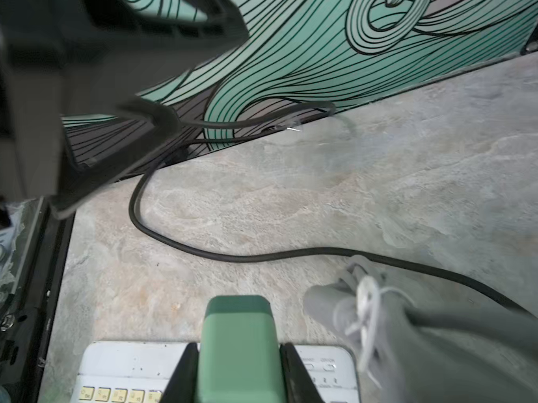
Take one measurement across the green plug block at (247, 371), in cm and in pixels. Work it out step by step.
Actual span ≈ 2.4 cm
Endpoints: (198, 371), (281, 371)
Span in the image = 281 - 198 = 83 px
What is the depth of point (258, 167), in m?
0.354
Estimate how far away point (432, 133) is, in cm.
32.6
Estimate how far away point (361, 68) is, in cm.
39.6
